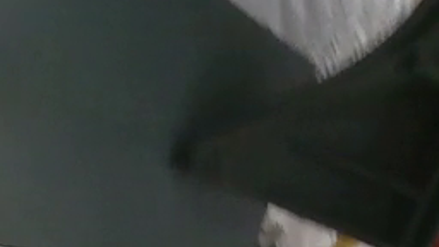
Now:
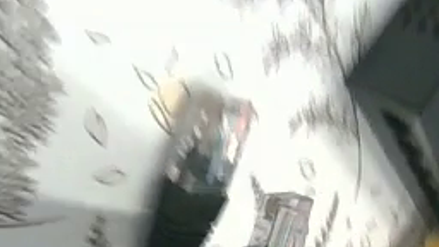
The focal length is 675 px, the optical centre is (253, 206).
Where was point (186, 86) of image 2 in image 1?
out of view
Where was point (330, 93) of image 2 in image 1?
out of view
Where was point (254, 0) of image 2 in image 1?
out of view
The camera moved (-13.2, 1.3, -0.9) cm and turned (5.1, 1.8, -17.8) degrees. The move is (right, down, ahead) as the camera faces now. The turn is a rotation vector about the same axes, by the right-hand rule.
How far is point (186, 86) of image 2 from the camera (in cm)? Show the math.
Same point in image 1: out of view, so can't triangulate
Estimated depth ≈ 14.3 cm
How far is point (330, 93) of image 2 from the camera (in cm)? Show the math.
Same point in image 1: out of view, so can't triangulate
Estimated depth ≈ 18.1 cm
